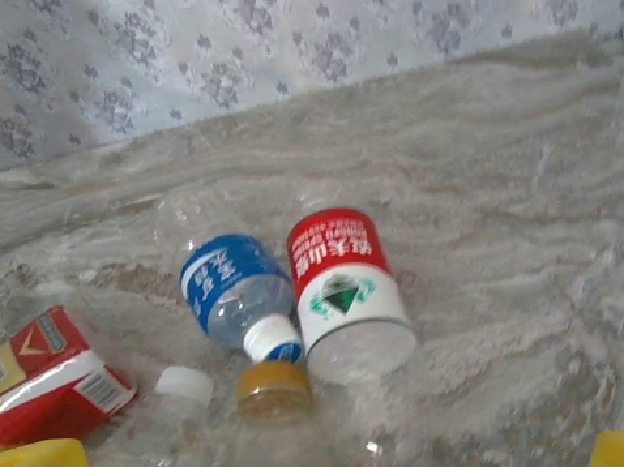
Would the blue-labelled bottle at (238,294) have a smaller row number than the white cap at (183,381) in an image array where row 0 is the top?
[A] no
[B] yes
=> B
Measuring the white cap at (183,381)'s sideways offset from the gripper along the camera's left-to-right axis, is it positive or negative?
[A] negative
[B] positive
=> A
